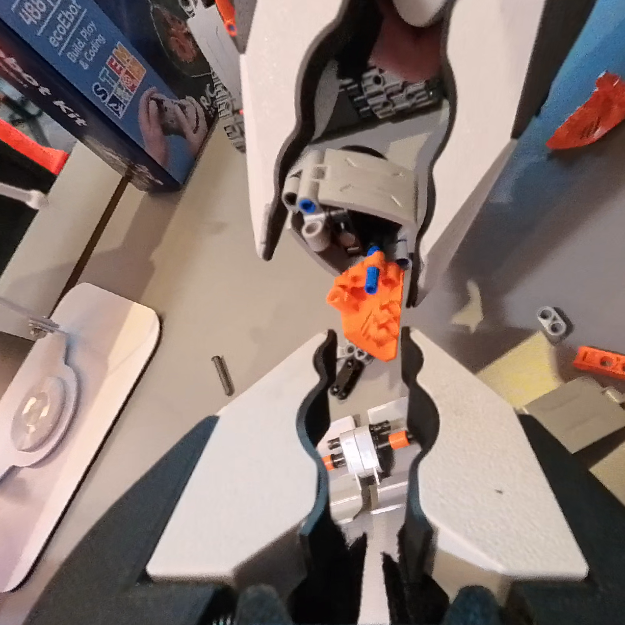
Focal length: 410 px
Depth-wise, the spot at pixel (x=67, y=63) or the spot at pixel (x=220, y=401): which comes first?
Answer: spot at pixel (x=220, y=401)
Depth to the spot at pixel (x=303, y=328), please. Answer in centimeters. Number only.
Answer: 25.7
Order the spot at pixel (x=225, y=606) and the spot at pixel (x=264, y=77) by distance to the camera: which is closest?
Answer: spot at pixel (x=225, y=606)
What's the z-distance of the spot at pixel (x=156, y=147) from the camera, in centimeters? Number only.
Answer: 39.6
